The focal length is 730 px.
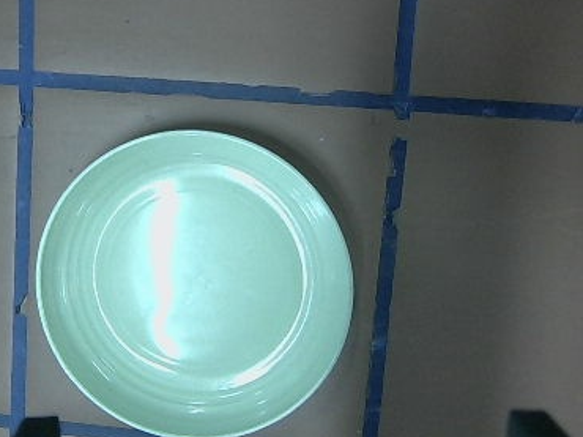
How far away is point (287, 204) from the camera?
0.471 m

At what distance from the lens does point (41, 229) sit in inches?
19.01

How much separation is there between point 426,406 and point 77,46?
1.086 feet

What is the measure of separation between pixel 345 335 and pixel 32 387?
0.222 m

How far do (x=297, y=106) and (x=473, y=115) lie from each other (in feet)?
0.361

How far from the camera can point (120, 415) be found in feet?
1.608

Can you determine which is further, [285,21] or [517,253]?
[517,253]

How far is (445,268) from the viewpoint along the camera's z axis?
0.487 meters

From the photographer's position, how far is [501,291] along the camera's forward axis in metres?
0.490

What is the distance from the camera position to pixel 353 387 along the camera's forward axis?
1.656 feet

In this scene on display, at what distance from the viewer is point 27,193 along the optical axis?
1.564 ft

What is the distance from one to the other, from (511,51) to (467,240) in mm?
122

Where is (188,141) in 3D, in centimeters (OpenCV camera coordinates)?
(-6.6, -4.9, 45.9)

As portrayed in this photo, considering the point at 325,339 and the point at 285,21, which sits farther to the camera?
the point at 325,339

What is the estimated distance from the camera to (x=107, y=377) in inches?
19.38

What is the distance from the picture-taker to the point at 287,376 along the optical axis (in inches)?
19.37

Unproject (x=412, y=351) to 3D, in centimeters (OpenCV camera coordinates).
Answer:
(7.9, 8.7, 49.9)

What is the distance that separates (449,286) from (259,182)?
141 millimetres

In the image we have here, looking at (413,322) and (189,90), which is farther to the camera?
(413,322)

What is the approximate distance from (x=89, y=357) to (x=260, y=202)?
156 mm

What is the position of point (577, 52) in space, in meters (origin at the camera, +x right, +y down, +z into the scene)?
(0.174, -0.101, 0.456)
